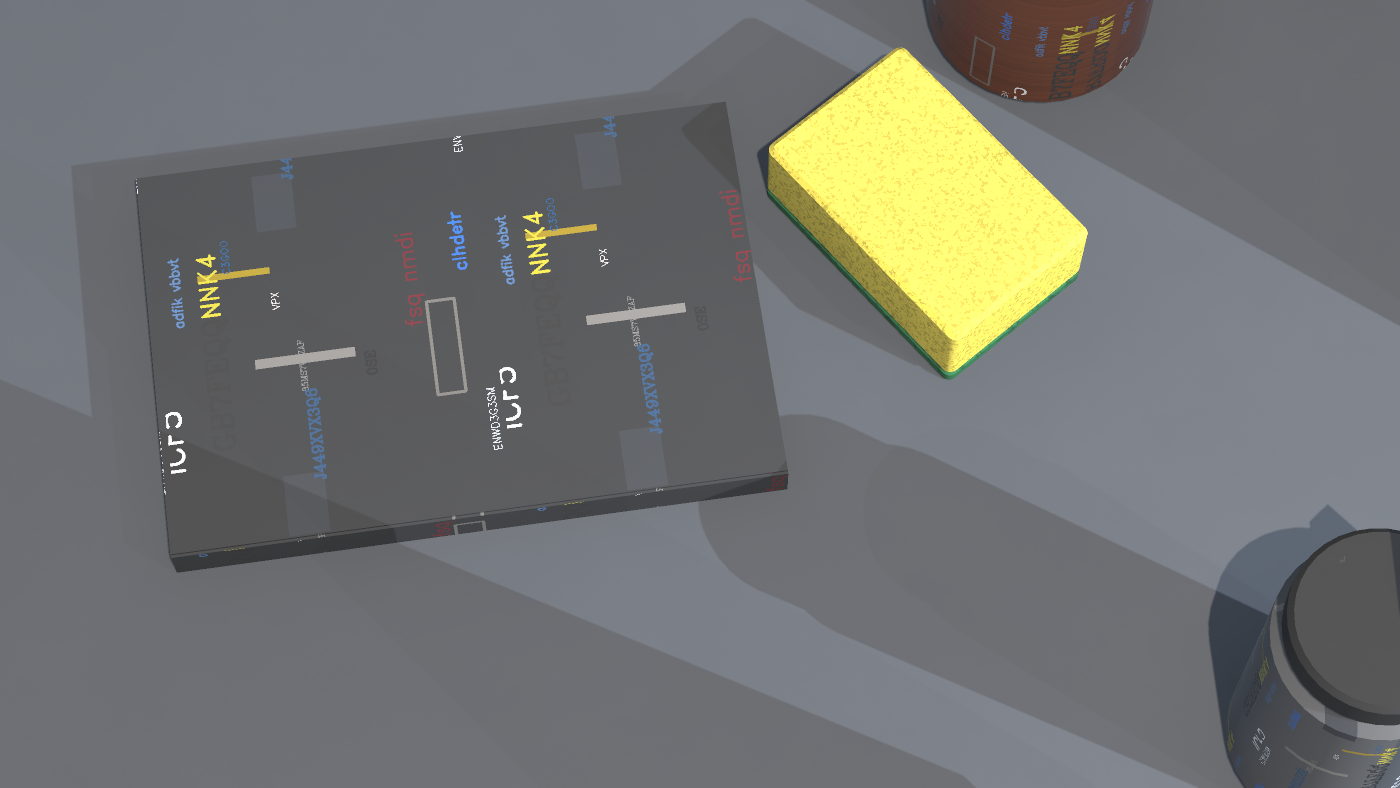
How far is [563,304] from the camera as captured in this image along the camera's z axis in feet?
4.14

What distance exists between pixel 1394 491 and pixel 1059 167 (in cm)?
17.6

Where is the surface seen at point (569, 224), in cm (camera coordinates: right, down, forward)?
(-4.8, -6.3, 127.4)

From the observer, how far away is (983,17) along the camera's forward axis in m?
1.26

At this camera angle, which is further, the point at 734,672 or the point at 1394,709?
the point at 734,672

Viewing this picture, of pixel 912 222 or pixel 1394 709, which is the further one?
pixel 912 222

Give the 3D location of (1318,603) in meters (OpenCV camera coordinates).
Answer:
(0.197, 0.067, 1.097)

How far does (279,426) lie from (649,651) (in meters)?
0.16

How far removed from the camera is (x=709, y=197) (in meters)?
1.28

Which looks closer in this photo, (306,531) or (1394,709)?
(1394,709)

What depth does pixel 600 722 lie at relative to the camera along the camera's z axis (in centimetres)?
121.5

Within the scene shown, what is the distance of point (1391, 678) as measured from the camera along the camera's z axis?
108.7 cm

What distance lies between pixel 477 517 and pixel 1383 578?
12.83 inches

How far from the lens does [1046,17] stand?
49.09 inches

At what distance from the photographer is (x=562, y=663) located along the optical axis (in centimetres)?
122.4

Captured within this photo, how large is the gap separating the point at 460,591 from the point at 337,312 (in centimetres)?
11.4

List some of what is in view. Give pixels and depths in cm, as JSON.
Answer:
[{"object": "sponge", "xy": [925, 212], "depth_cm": 125.1}]

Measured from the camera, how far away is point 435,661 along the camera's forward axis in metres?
1.22
